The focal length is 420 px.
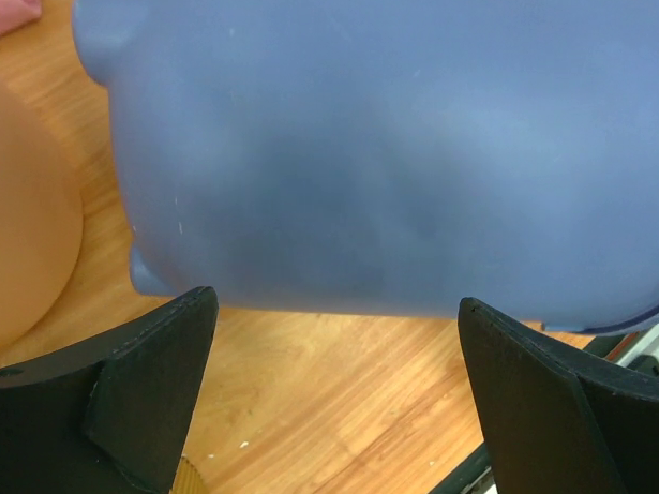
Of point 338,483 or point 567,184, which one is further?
point 338,483

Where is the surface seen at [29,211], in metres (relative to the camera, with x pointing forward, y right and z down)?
(0.230, -0.164, -0.019)

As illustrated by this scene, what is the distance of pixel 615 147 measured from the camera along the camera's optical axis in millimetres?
182

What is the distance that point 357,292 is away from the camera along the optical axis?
0.223 metres

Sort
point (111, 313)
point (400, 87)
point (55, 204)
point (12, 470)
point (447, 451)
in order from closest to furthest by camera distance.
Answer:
point (12, 470)
point (400, 87)
point (55, 204)
point (111, 313)
point (447, 451)

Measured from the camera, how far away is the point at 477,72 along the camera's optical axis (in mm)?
175

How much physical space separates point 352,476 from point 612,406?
332 mm

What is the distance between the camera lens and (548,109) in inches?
7.01

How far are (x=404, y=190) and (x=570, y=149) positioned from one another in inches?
2.96

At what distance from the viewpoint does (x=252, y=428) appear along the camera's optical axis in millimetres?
336

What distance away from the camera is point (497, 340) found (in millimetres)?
111

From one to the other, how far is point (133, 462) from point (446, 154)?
0.160 m

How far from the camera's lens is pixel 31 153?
0.777 ft

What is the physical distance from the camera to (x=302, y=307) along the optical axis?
0.234m

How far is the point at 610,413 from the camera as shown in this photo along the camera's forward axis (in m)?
0.064

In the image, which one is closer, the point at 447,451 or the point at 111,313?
the point at 111,313

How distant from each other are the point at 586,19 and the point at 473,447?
34.2 centimetres

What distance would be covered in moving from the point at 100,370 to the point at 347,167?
136mm

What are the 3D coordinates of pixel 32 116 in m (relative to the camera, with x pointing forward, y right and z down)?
(0.271, -0.191, -0.084)

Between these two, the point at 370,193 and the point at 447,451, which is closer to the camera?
the point at 370,193

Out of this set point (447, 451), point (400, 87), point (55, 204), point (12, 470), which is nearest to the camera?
point (12, 470)

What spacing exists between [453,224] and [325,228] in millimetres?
62

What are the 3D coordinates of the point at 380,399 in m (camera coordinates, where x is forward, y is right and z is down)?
(0.359, 0.044, 0.132)
